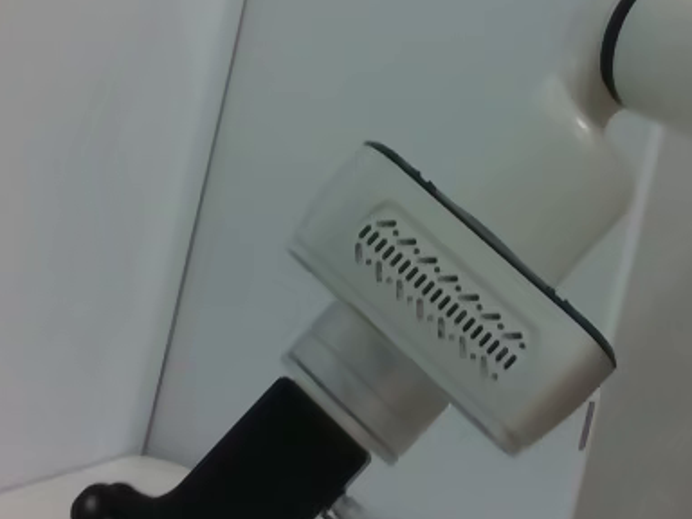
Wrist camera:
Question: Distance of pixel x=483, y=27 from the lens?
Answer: Around 0.956 m.

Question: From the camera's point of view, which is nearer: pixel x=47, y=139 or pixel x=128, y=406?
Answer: Pixel x=47, y=139, by the look of it.

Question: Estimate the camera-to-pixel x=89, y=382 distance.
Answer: Roughly 0.922 m.

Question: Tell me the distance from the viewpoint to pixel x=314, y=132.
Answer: The depth is 1.002 m.

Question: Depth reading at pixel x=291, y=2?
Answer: Estimated at 1.005 m.

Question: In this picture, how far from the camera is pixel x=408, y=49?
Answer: Maybe 0.975 m.

